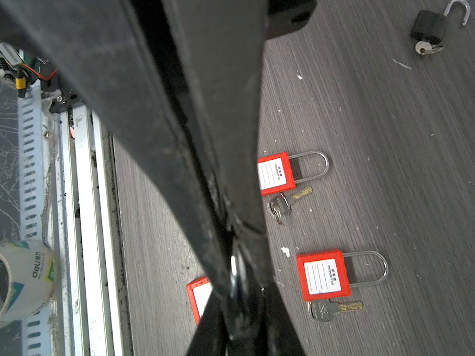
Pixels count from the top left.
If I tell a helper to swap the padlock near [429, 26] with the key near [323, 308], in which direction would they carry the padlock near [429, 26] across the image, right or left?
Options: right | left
left
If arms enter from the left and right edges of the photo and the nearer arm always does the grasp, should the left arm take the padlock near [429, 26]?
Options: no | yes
no
